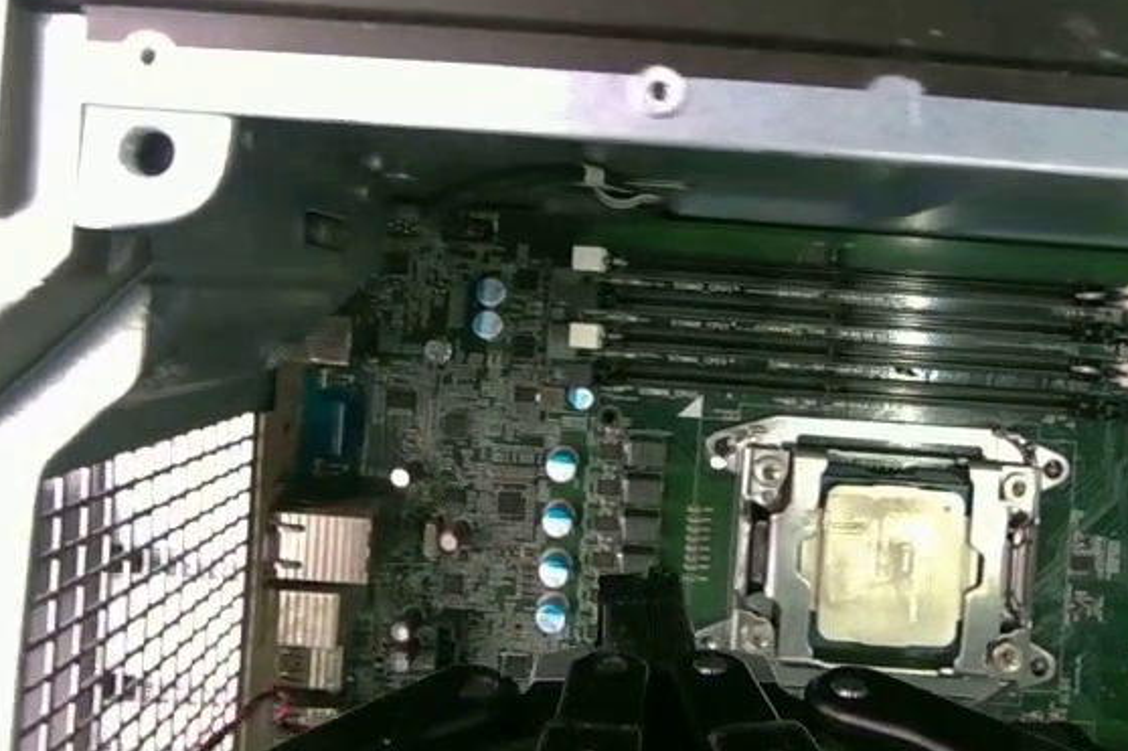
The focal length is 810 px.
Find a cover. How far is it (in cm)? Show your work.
Position in the image: (997, 543)
Endpoints: (732, 547), (1031, 568)
Apparent span = √((1031 − 732)² + (568 − 547)²) = 300 px
True span ≈ 8.3 cm
Distance from the camera = focal length × true span / apparent span = 810 × 8.3 / 300 = 22.4 cm
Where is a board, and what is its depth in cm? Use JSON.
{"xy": [454, 464], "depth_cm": 22.5}
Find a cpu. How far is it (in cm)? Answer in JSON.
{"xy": [885, 561], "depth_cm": 21.7}
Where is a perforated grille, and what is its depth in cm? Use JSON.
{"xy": [142, 606], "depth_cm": 14.4}
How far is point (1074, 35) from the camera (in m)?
0.076
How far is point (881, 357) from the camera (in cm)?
22.4
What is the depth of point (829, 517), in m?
0.218
